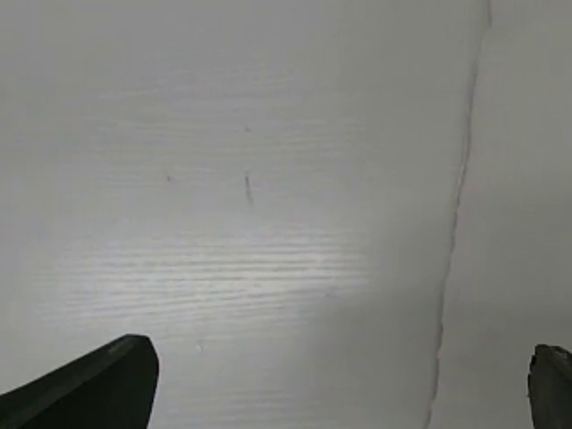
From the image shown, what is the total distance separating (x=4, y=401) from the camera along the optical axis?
0.109 metres

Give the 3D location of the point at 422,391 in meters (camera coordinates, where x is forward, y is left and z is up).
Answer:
(0.373, -0.076, -0.098)

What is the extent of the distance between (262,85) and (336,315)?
134 mm

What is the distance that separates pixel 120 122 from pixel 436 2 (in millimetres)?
188

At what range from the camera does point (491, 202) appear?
376 millimetres

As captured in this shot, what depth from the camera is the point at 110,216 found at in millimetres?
403

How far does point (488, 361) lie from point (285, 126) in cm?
17.2

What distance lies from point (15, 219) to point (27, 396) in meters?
0.321

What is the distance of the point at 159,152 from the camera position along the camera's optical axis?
402mm

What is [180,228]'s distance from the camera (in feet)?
1.306

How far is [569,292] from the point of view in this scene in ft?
1.203

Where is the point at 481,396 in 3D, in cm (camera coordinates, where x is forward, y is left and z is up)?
(36.9, -10.8, -10.1)

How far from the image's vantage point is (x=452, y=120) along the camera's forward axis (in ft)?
1.250

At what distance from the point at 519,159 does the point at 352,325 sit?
0.131m

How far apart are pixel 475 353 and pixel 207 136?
192mm

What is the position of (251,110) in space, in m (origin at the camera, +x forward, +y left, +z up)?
(0.397, 0.018, 0.057)

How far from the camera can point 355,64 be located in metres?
0.390

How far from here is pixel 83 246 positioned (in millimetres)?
404
